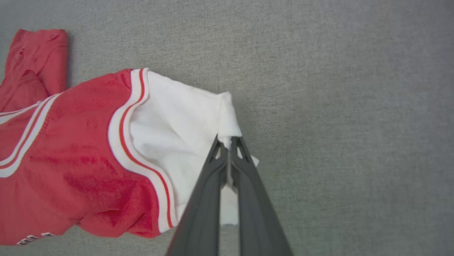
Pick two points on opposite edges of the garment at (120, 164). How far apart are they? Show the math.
Physical size: about 14.1 cm
Endpoints: (120, 70), (120, 234)
Apparent size = 234 - 70 = 164 px
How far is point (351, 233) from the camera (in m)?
0.124
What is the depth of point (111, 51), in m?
0.182
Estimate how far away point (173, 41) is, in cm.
16.8
